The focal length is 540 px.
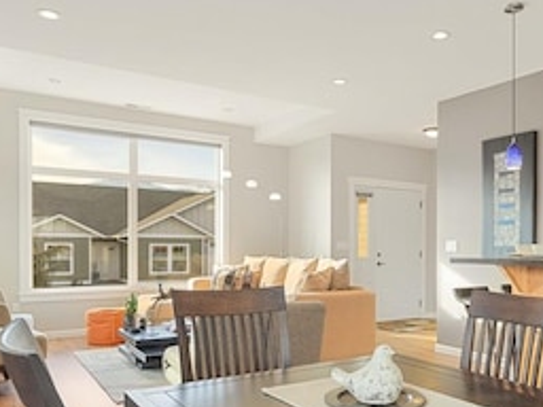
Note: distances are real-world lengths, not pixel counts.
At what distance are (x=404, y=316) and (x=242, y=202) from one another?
3.02 m

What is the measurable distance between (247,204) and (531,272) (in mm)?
5414

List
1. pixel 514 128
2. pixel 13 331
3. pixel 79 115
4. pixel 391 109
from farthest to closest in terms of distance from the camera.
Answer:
pixel 79 115 > pixel 391 109 > pixel 514 128 > pixel 13 331

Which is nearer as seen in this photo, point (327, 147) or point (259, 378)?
point (259, 378)

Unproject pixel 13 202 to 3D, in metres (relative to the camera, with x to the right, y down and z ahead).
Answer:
(-2.86, 0.04, 6.91)

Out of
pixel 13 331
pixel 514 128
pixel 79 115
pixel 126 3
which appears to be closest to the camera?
pixel 13 331

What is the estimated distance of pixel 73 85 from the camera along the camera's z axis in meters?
6.63

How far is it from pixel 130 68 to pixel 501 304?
427 centimetres

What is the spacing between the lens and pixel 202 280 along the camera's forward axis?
264 inches

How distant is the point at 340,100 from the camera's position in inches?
232

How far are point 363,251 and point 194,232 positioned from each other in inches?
96.8

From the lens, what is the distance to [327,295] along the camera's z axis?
4.93 metres

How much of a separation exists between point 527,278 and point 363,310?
6.89 ft

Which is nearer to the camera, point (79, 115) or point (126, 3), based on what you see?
point (126, 3)

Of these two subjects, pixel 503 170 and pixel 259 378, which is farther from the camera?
pixel 503 170

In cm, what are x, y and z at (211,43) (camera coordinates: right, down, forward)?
(-40, -121, 440)

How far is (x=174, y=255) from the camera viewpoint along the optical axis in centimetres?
778

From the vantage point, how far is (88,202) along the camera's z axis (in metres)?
7.40

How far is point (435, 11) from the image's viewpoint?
3510 millimetres

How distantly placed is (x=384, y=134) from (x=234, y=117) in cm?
210

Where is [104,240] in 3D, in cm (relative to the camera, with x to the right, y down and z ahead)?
(-204, 52, 743)

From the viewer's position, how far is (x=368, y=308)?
16.6 feet

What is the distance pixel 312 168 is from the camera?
8027 millimetres
